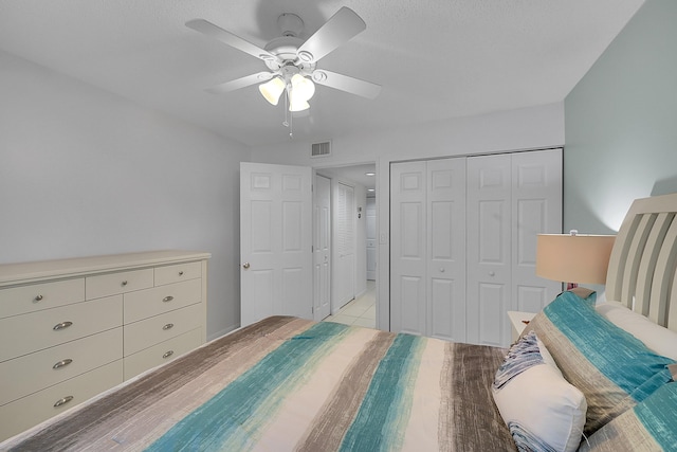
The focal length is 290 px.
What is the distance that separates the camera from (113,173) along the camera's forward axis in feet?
7.79

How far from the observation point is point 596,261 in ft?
4.88

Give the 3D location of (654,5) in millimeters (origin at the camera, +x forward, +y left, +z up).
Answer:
(1291, -1391, 969)

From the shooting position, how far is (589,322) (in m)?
1.01

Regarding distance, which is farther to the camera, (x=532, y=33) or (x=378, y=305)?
(x=378, y=305)

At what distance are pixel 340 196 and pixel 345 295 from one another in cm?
160

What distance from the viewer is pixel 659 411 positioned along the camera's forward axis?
61 centimetres

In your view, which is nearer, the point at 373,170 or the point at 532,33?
the point at 532,33

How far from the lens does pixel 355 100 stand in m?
2.45

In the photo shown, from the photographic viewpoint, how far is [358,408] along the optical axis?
102 cm

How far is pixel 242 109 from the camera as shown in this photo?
2656 mm

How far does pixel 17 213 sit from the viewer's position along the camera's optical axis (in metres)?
1.84

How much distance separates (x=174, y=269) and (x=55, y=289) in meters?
0.69

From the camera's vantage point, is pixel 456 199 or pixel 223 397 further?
pixel 456 199

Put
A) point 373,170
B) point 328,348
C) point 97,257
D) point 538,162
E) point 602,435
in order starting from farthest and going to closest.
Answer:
point 373,170
point 538,162
point 97,257
point 328,348
point 602,435

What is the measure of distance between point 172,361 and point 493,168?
2.88m

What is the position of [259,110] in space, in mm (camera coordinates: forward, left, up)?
(2674, 719, 1052)

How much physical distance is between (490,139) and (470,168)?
0.31 metres

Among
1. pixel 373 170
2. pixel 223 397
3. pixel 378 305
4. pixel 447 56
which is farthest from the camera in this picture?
pixel 373 170

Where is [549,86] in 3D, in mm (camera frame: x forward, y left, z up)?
(2197, -1582, 1047)

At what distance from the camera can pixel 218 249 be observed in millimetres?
3363

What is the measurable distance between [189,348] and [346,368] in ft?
5.60

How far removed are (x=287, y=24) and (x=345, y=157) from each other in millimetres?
1899
